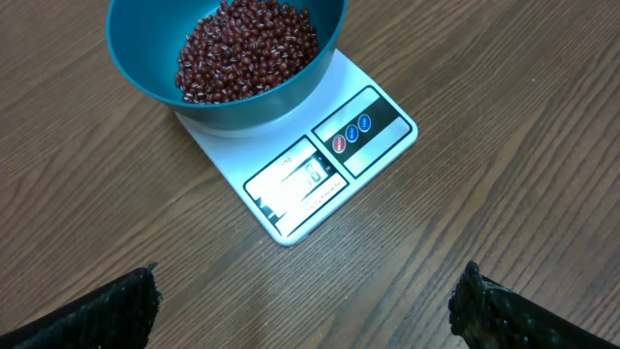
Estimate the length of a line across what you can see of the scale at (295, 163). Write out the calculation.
Actual span ≈ 15.0 cm
Edge pixels: (230, 184), (366, 75)
Span in pixels = √((366 − 230)² + (184 − 75)²) = 174 px
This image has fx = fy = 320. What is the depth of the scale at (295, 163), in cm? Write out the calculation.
Distance = focal length × actual span ÷ span in pixels = 320 × 15.0 ÷ 174 = 27.6 cm
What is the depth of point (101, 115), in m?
0.312
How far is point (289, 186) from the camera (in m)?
0.252
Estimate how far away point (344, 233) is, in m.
0.254
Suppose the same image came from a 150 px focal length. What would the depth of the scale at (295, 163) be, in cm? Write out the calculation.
Distance = focal length × actual span ÷ span in pixels = 150 × 15.0 ÷ 174 = 12.9 cm
